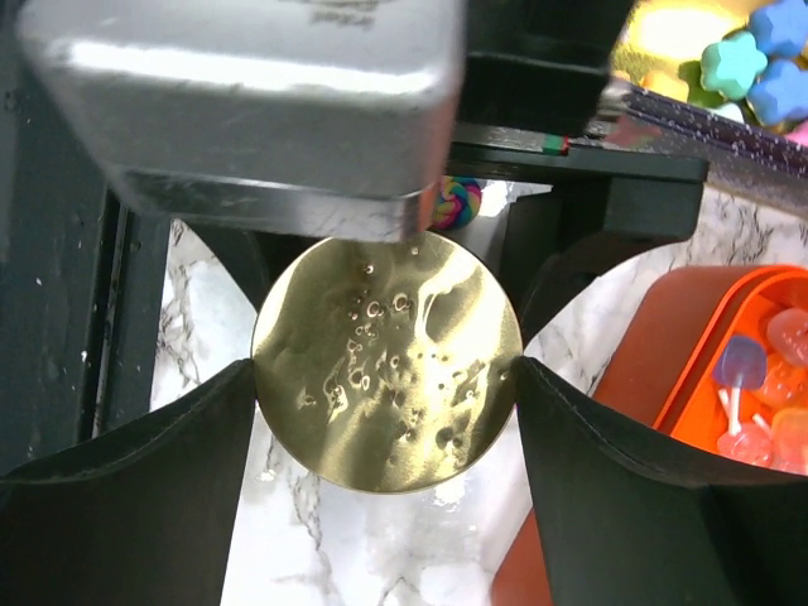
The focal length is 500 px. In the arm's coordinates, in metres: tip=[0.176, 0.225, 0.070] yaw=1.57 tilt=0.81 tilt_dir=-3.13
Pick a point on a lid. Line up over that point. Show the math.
Lid: pixel (386, 360)
Going straight down, the gripper lands at: (387, 371)
Gap right in the picture ≈ 0.000 m
Gap up in the picture ≈ 0.004 m
Picture right, in the arm's axes = (cos(yaw), sin(yaw)) = (cos(1.57), sin(1.57)) = (0.001, 1.000)
Picture up, in the arm's axes = (-sin(yaw), cos(yaw)) = (-1.000, 0.001)
Move = gap right × picture right + gap up × picture up = 0.000 × (0.001, 1.000) + 0.004 × (-1.000, 0.001) = (-0.004, 0.000) m
Goal = tip + move = (0.176, 0.225) + (-0.004, 0.000) = (0.172, 0.225) m
Length of the move = √((-0.004)² + 0.000²) = 0.004 m
Already lined up (within 0.02 m)? 0.004 < 0.02, so yes
